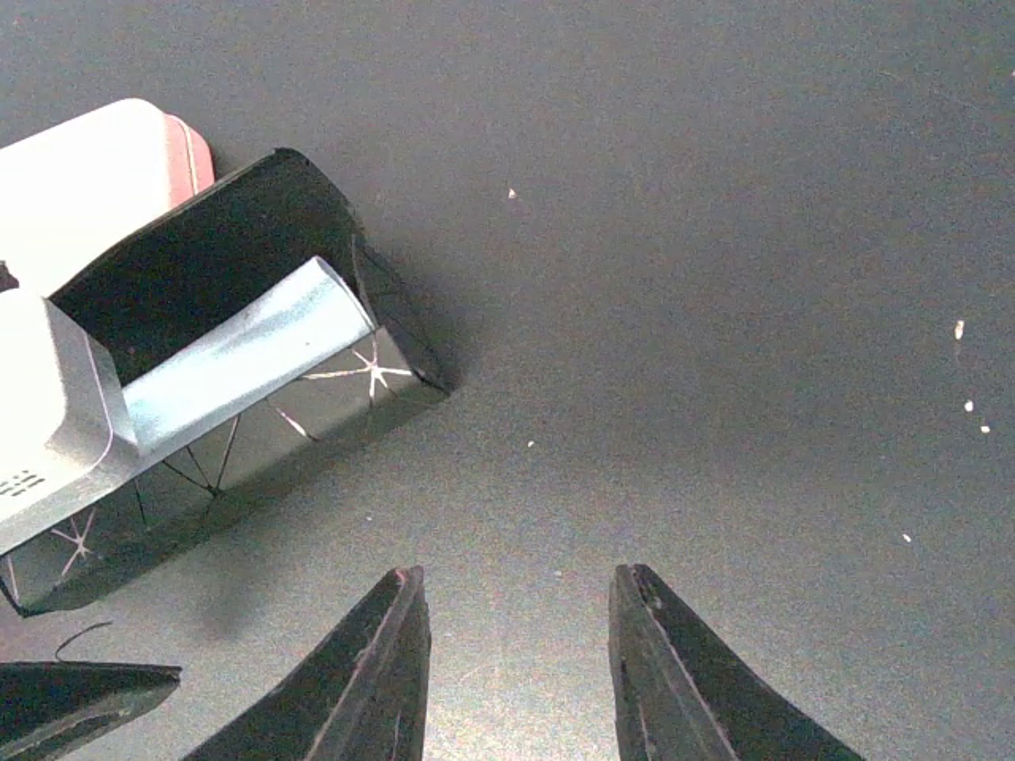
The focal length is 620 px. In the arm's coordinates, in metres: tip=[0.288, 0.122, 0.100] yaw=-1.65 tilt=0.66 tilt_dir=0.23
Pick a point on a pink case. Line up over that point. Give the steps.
Pink case: pixel (113, 160)
Where the gripper would land: (588, 545)
Offset right in the image ≈ -0.159 m
Offset up in the image ≈ 0.129 m
Image right, in the arm's axes = (cos(yaw), sin(yaw)) = (cos(-1.65), sin(-1.65)) = (-0.079, -0.997)
Image up, in the arm's axes = (-sin(yaw), cos(yaw)) = (0.997, -0.079)
Move = offset right × image right + offset up × image up = -0.159 × (-0.079, -0.997) + 0.129 × (0.997, -0.079) = (0.141, 0.148) m
Target = tip + move = (0.288, 0.122) + (0.141, 0.148) = (0.429, 0.270) m
Length of the move = √(0.141² + 0.148²) = 0.204 m
Lined up to begin with (within 0.02 m)? 0.204 ≥ 0.02, so no
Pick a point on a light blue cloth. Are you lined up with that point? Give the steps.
Light blue cloth: pixel (238, 359)
Where the gripper would land: (588, 545)
Offset right in the image ≈ -0.110 m
Offset up in the image ≈ 0.058 m
Image right, in the arm's axes = (cos(yaw), sin(yaw)) = (cos(-1.65), sin(-1.65)) = (-0.079, -0.997)
Image up, in the arm's axes = (-sin(yaw), cos(yaw)) = (0.997, -0.079)
Move = offset right × image right + offset up × image up = -0.110 × (-0.079, -0.997) + 0.058 × (0.997, -0.079) = (0.067, 0.105) m
Target = tip + move = (0.288, 0.122) + (0.067, 0.105) = (0.355, 0.227) m
Length of the move = √(0.067² + 0.105²) = 0.125 m
Lined up (within 0.02 m)? 0.125 ≥ 0.02, so no
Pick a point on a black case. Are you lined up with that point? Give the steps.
Black case: pixel (238, 460)
Where the gripper would land: (588, 545)
Offset right in the image ≈ -0.100 m
Offset up in the image ≈ 0.025 m
Image right, in the arm's axes = (cos(yaw), sin(yaw)) = (cos(-1.65), sin(-1.65)) = (-0.079, -0.997)
Image up, in the arm's axes = (-sin(yaw), cos(yaw)) = (0.997, -0.079)
Move = offset right × image right + offset up × image up = -0.100 × (-0.079, -0.997) + 0.025 × (0.997, -0.079) = (0.033, 0.098) m
Target = tip + move = (0.288, 0.122) + (0.033, 0.098) = (0.321, 0.220) m
Length of the move = √(0.033² + 0.098²) = 0.103 m
Lined up (within 0.02 m)? 0.103 ≥ 0.02, so no
